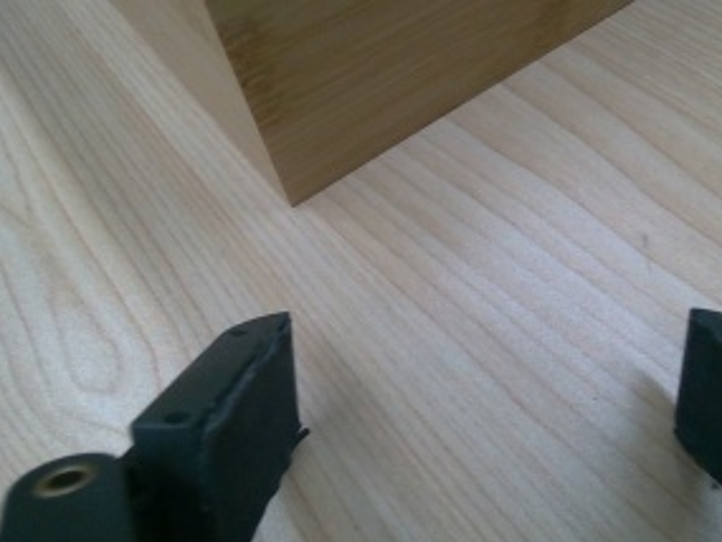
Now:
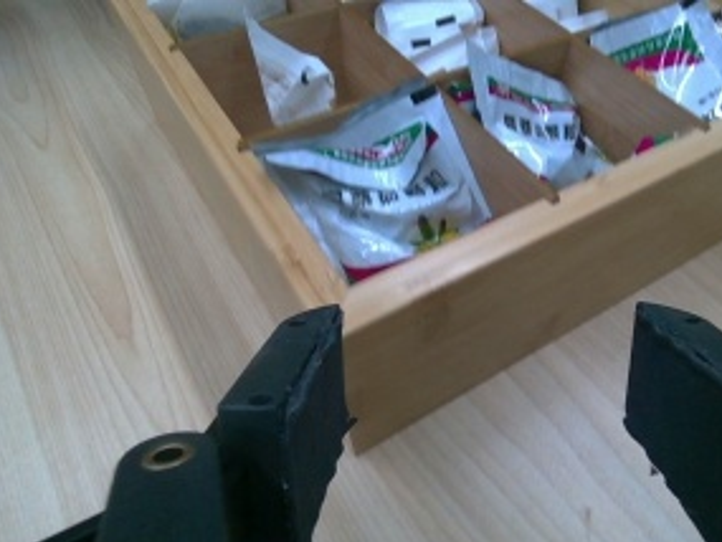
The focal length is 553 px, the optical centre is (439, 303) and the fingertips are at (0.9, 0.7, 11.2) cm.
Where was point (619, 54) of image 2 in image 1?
out of view
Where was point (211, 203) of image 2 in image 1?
out of view
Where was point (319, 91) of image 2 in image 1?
out of view
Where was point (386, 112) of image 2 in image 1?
out of view
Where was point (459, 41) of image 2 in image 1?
out of view
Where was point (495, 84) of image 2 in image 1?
out of view
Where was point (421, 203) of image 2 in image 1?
out of view
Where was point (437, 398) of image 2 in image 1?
[403, 128]
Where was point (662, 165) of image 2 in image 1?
out of view
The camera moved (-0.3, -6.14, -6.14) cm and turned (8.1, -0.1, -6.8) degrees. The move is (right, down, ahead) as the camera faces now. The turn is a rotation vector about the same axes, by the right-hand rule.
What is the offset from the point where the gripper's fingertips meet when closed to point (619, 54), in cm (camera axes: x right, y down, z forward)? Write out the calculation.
Match in image 1: out of view, so can't triangulate
Depth by eye ≈ 23.0 cm
Right of the camera = (x - centre x) * depth / focal length = (619 - 439) * 23.0 / 553 = 7.5 cm
Down from the camera = (y - centre y) * depth / focal length = (54 - 303) * 23.0 / 553 = -10.4 cm
From the fingertips = (right, down, depth) - fingertips = (7.5, -10.4, 23.0) - (0.9, 0.7, 11.2) = (6.6, -11.1, 11.8) cm
Between the fingers? no
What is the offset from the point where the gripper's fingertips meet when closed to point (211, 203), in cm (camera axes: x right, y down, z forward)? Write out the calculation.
Match in image 1: out of view, so can't triangulate
Depth by eye ≈ 24.7 cm
Right of the camera = (x - centre x) * depth / focal length = (211 - 439) * 24.7 / 553 = -10.2 cm
Down from the camera = (y - centre y) * depth / focal length = (203 - 303) * 24.7 / 553 = -4.5 cm
From the fingertips = (right, down, depth) - fingertips = (-10.2, -4.5, 24.7) - (0.9, 0.7, 11.2) = (-11.1, -5.2, 13.5) cm
Between the fingers? no
